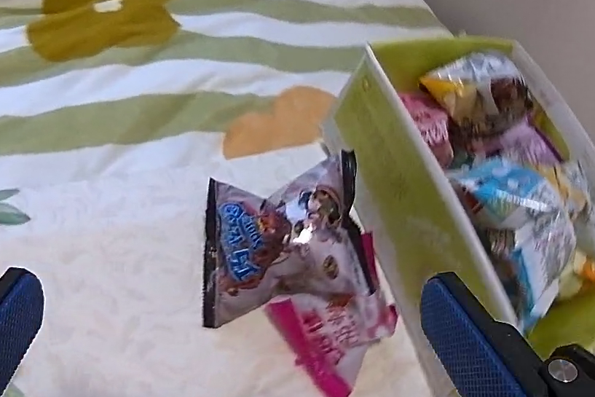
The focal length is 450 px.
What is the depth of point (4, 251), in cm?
28.8
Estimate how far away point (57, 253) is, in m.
0.303
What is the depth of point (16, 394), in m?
0.235
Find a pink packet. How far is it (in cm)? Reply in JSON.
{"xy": [430, 119], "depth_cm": 39.3}
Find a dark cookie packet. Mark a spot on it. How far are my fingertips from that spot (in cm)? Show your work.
Where the fingertips would meet: pixel (233, 265), depth ≈ 13.1 cm
Dark cookie packet: pixel (293, 241), depth ≈ 27.4 cm
Forward = object depth - fingertip depth = 27.4 - 13.1 = 14.3 cm
Right of the fingertips ≈ 3.7 cm
Down from the fingertips ≈ 2.3 cm
Straight-line distance = sqrt(forward^2 + right^2 + down^2) = sqrt(14.3^2 + 3.7^2 + 2.3^2) = 14.9 cm
